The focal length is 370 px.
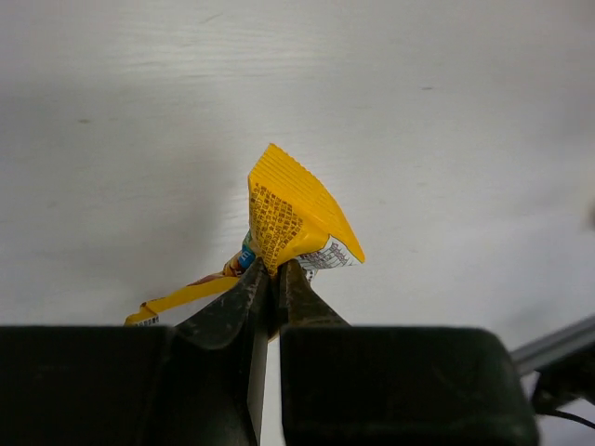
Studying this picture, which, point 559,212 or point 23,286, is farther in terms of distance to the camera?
point 559,212

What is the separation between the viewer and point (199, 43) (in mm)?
174

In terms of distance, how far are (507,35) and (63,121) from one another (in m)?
0.279

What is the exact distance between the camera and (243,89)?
19.0cm

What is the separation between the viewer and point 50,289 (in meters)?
0.184

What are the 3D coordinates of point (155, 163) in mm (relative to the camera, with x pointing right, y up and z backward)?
(-68, 32, -185)

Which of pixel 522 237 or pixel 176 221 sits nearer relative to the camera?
pixel 176 221

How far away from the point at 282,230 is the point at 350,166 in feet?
0.399

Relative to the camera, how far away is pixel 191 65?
0.176 meters

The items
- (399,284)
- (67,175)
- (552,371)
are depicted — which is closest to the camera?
(67,175)

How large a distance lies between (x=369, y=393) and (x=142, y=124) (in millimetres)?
177

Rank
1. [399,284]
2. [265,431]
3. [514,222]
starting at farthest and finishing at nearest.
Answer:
[514,222] > [399,284] > [265,431]

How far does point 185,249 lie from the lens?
0.206 m

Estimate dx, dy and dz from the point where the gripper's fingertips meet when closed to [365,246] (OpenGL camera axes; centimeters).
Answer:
(5.9, 0.2, -11.0)

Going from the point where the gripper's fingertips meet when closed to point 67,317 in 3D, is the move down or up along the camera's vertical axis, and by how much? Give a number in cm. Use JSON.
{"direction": "down", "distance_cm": 3.2}

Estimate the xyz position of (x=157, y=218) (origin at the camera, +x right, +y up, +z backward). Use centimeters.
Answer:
(-7.1, 0.4, -19.4)

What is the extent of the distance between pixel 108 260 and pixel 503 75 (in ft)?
0.944

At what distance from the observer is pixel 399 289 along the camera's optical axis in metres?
0.289

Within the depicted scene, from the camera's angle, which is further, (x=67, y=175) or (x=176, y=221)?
(x=176, y=221)

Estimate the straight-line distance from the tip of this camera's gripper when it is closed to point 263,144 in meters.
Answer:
0.084

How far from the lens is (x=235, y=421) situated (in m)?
0.065

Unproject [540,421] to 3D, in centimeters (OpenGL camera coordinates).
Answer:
(34.3, -26.7, -49.5)

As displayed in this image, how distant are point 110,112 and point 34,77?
3.1cm

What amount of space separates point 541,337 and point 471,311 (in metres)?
0.145

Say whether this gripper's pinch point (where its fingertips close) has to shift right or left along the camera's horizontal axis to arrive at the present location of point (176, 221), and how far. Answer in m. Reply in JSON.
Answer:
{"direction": "left", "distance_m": 0.057}

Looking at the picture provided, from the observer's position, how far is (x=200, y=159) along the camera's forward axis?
19.3cm

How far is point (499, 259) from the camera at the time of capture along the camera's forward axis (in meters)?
0.331
